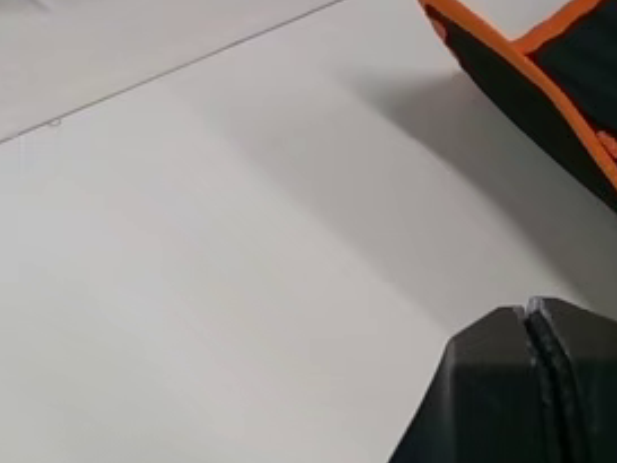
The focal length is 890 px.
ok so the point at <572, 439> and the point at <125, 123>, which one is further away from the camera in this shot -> I'd go with the point at <125, 123>.
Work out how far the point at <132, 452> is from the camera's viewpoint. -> It's about 21.0 centimeters away.
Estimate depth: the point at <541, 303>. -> I'd say 8.4 centimeters.
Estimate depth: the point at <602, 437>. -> Roughly 6.4 centimeters from the viewpoint.
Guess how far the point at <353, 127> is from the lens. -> Approximately 29.2 centimeters.
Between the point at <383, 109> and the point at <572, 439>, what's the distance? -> Just about 23.9 centimeters.
